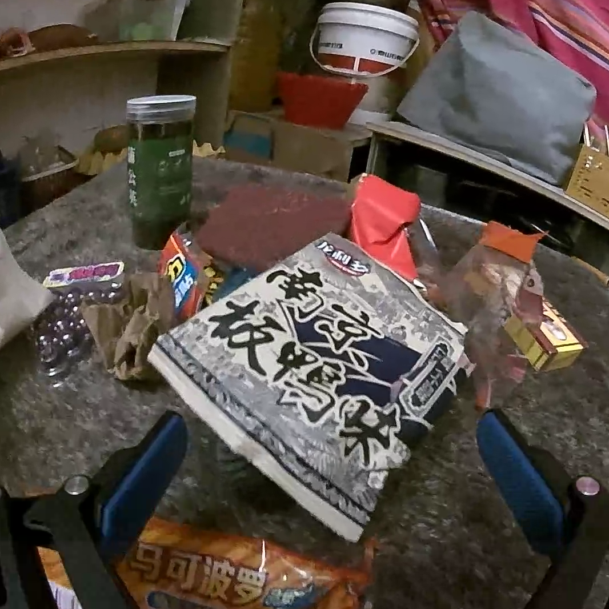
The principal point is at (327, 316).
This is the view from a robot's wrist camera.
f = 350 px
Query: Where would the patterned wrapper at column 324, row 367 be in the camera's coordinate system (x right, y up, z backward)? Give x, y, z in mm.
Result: (-2, -21, -122)
